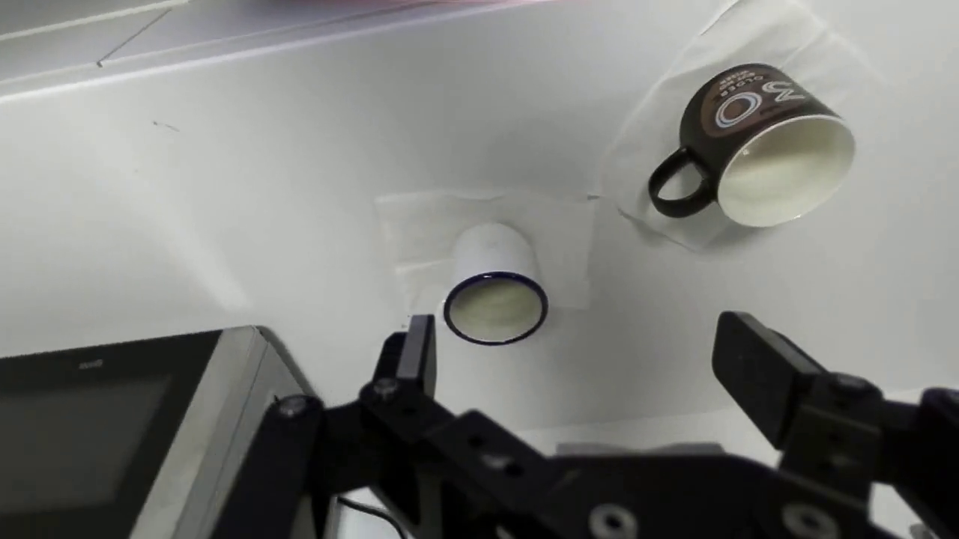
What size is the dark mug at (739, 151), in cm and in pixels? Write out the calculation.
Actual size ≈ 11.8 cm
Opposite edges: (681, 121), (828, 197)
Apparent size = √((828 - 681)² + (197 - 121)²) = 165 px
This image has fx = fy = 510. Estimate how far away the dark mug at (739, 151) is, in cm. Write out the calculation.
Depth = focal length × actual size / apparent size = 510 × 11.8 / 165 = 36.5 cm
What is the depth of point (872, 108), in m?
0.42
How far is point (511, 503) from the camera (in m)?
0.08
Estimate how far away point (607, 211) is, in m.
0.48
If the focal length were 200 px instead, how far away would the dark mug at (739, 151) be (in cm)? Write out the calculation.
Depth = focal length × actual size / apparent size = 200 × 11.8 / 165 = 14.3 cm
